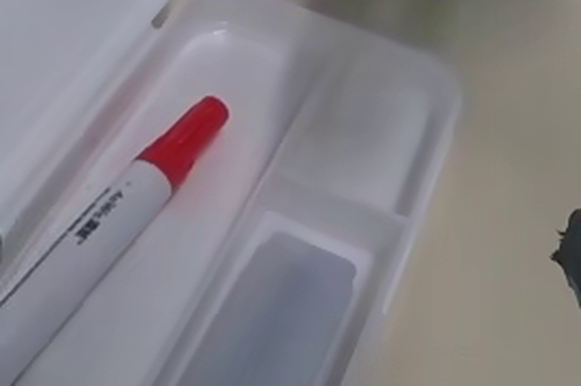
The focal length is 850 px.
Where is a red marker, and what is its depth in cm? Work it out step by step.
Location: (52, 291)
Endpoints: (63, 235), (105, 271)
Size in pixels = sqrt((105 - 63)^2 + (271 - 235)^2) = 55 px
True size: about 1.3 cm
Distance = focal length * true size / size in pixels = 850 * 1.3 / 55 = 20.1 cm
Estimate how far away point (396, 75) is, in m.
0.257
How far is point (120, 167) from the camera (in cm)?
22.7
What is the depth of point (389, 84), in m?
0.255
